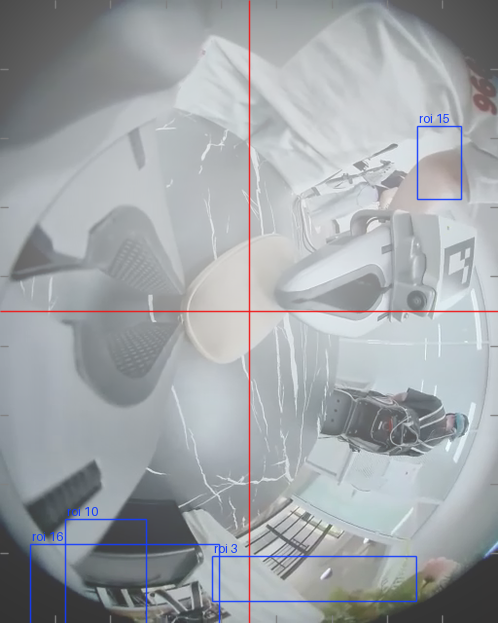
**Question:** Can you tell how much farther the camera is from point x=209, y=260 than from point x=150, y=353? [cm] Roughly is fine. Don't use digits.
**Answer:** eight centimetres

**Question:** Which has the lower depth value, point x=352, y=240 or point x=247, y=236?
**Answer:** point x=352, y=240

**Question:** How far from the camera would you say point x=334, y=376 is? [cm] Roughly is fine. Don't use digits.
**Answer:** thirty-eight centimetres

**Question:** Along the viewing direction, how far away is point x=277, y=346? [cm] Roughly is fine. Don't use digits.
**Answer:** twenty-one centimetres

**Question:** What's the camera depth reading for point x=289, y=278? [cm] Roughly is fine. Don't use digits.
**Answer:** nine centimetres

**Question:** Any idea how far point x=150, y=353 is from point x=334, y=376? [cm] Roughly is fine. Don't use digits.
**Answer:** forty-six centimetres

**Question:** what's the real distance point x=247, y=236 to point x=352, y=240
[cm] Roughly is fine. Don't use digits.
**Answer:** thirteen centimetres

